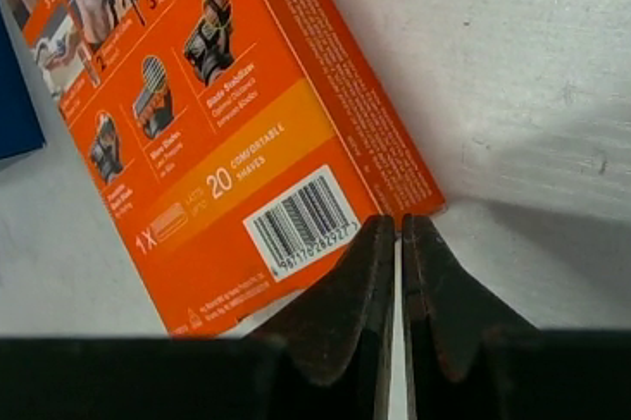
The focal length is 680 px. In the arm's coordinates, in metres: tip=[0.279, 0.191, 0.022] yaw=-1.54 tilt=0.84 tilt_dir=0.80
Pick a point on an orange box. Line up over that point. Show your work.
Orange box: pixel (238, 133)
Where the gripper would land: (431, 194)
Gap right in the picture ≈ -0.045 m
Gap up in the picture ≈ 0.011 m
Picture right, in the arm's axes = (cos(yaw), sin(yaw)) = (cos(-1.54), sin(-1.54)) = (0.031, -1.000)
Picture up, in the arm's axes = (-sin(yaw), cos(yaw)) = (1.000, 0.031)
Move = gap right · picture right + gap up · picture up = -0.045 · (0.031, -1.000) + 0.011 · (1.000, 0.031) = (0.010, 0.045) m
New position = tip + move = (0.279, 0.191) + (0.010, 0.045) = (0.289, 0.236) m
Length of the move = √(0.010² + 0.045²) = 0.046 m
Lined up before moving (within 0.02 m)? 0.046 ≥ 0.02, so no
